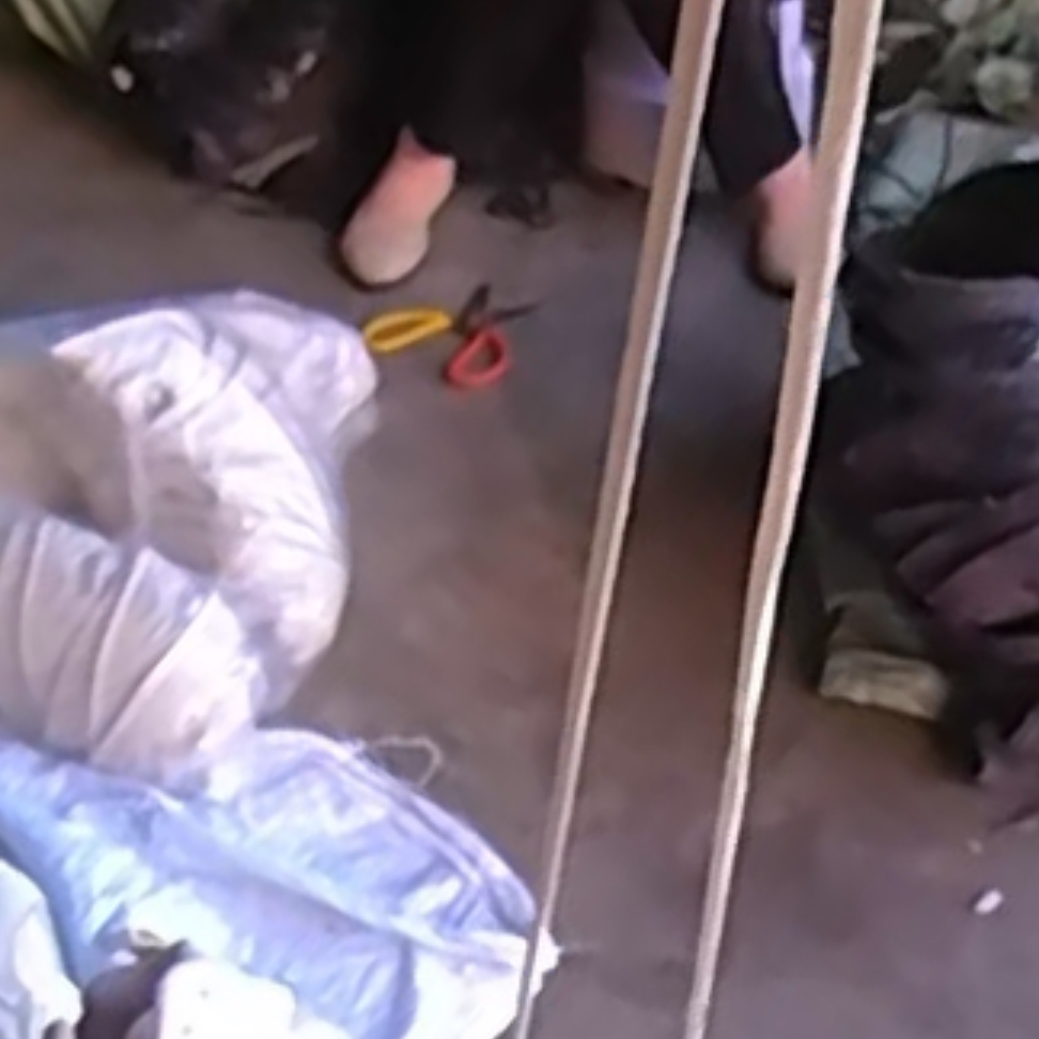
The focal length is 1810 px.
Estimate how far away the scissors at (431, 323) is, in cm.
174.6
